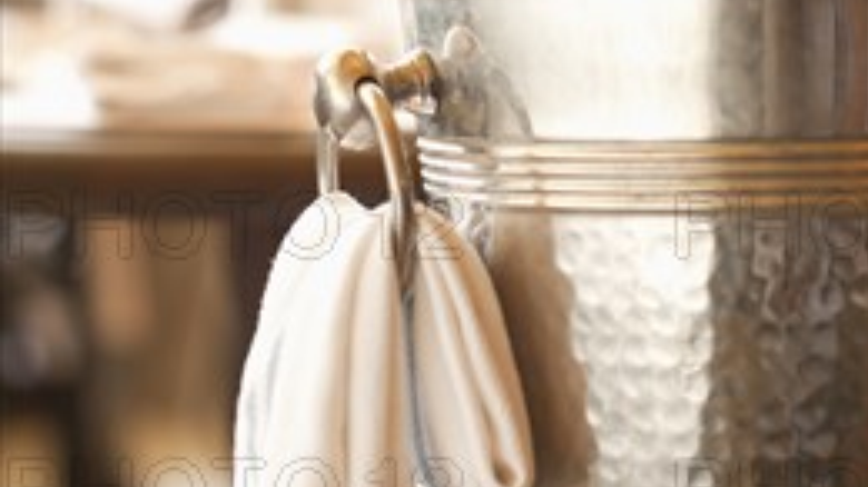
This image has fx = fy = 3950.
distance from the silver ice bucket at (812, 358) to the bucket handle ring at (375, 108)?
11.2 cm

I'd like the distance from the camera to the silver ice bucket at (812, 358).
86.3 cm

